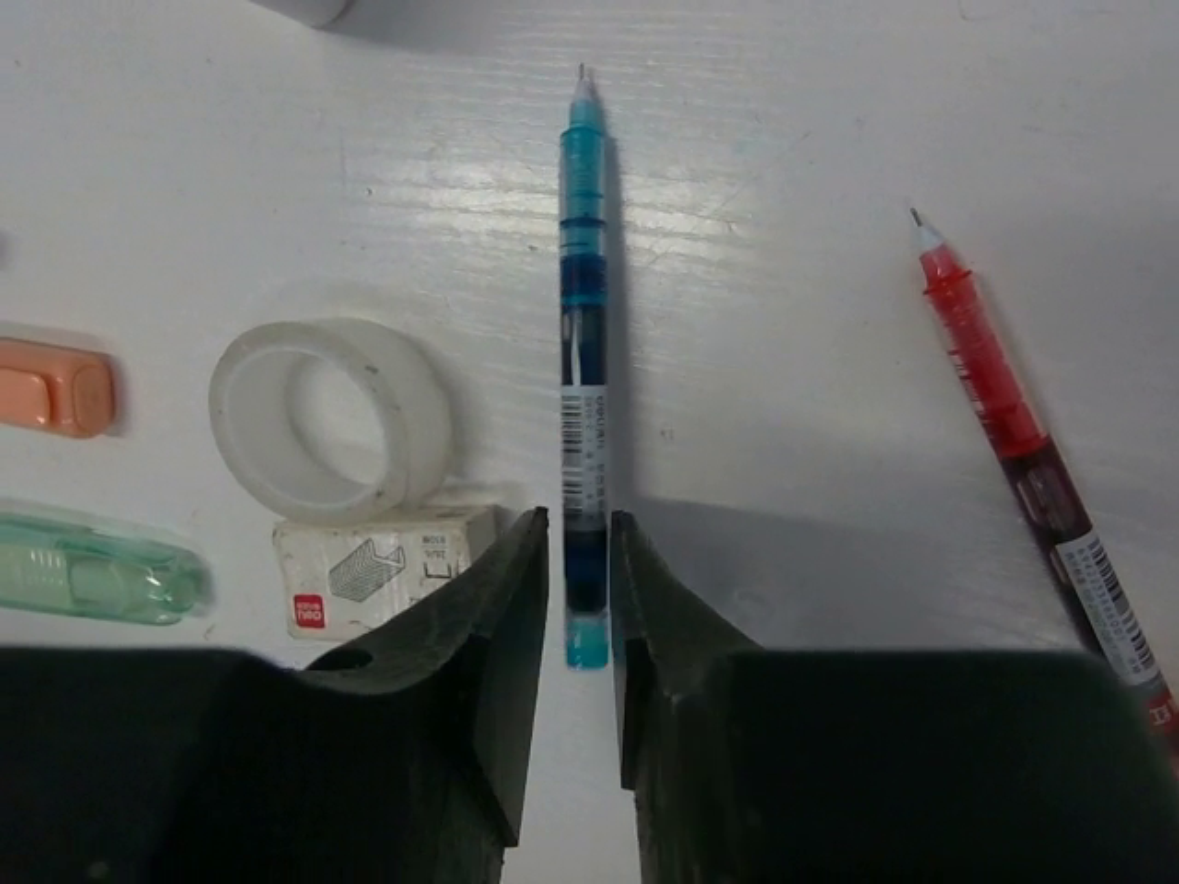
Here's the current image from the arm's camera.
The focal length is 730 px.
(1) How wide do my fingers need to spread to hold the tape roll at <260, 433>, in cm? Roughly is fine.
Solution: approx. 6 cm
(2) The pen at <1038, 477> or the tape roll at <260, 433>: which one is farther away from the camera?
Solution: the tape roll
